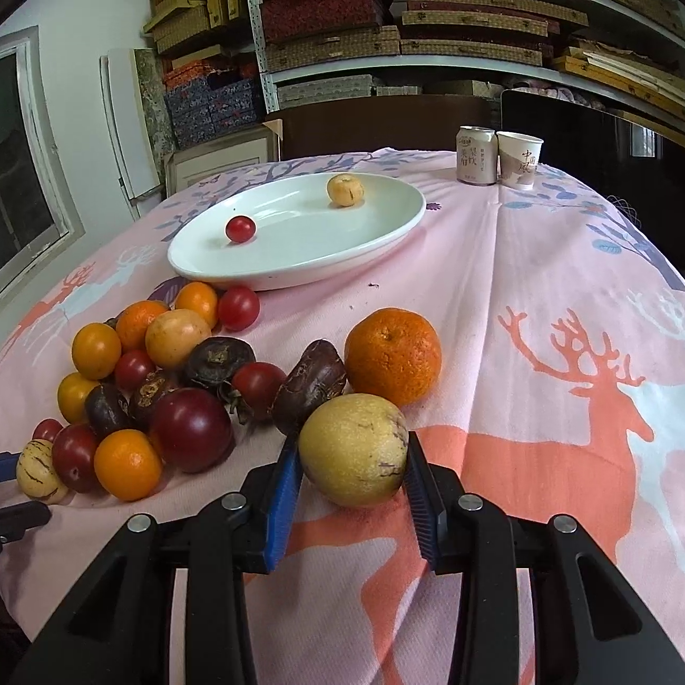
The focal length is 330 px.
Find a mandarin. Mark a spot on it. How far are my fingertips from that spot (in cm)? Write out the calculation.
Where the fingertips would meet: pixel (356, 448), depth ≈ 12.9 cm
Mandarin: pixel (392, 356), depth ≈ 13.7 cm
Forward = object depth − fingertip depth = 13.7 − 12.9 = 0.8 cm
Right of the fingertips ≈ 1.5 cm
Down from the fingertips ≈ -3.8 cm
Straight-line distance = √(forward² + right² + down²) = √(0.8² + 1.5² + (-3.8)²) = 4.2 cm
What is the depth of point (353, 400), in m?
0.11
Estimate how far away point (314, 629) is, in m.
0.08
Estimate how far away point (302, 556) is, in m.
0.11
